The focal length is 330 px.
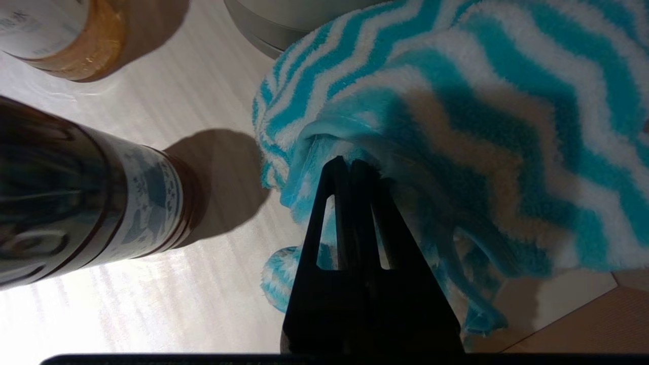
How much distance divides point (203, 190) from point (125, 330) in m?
0.111

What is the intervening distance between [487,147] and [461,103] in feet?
0.067

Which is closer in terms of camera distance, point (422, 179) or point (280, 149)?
point (422, 179)

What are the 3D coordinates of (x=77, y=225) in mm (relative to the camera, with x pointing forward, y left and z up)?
(117, 90, -15)

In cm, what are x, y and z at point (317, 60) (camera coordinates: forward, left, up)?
(16.3, 0.4, 6.2)

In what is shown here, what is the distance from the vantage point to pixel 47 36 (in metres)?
0.189

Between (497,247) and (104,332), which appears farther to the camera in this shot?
(104,332)

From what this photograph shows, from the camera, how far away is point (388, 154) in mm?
122

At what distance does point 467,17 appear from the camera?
133mm

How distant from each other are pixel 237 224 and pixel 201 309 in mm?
63

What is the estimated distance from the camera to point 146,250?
0.184m

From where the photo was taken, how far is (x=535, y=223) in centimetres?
13.3

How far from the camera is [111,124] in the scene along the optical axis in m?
0.238

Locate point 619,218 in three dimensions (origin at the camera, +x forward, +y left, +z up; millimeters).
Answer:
(125, -114, -13)

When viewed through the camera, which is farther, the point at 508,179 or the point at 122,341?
the point at 122,341

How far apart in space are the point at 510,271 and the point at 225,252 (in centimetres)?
17.5

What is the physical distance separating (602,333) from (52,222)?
1.017ft

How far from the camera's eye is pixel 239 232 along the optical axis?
230mm

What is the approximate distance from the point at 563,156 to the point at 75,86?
0.310 meters

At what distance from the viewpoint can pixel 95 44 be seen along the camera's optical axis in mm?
220

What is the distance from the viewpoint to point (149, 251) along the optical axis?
19.1 cm
